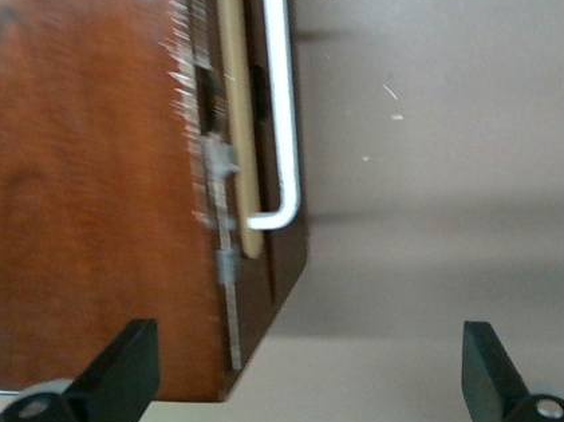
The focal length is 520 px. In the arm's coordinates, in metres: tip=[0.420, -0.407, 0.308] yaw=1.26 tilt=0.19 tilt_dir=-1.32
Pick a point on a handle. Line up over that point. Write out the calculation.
Handle: pixel (280, 90)
Going straight down, the gripper lands at: (387, 141)
Error right in the picture ≈ -0.051 m
Error up in the picture ≈ 0.062 m
Picture right, in the arm's axes = (cos(yaw), sin(yaw)) = (cos(1.26), sin(1.26)) = (0.306, 0.952)
Picture up, in the arm's axes = (-sin(yaw), cos(yaw)) = (-0.952, 0.306)
Move = error right × picture right + error up × picture up = -0.051 × (0.306, 0.952) + 0.062 × (-0.952, 0.306) = (-0.075, -0.030) m
New position = tip + move = (0.420, -0.407) + (-0.075, -0.030) = (0.345, -0.437) m
Length of the move = √((-0.075)² + (-0.030)²) = 0.081 m
Lined up before the move (within 0.02 m)? 0.081 ≥ 0.02, so no
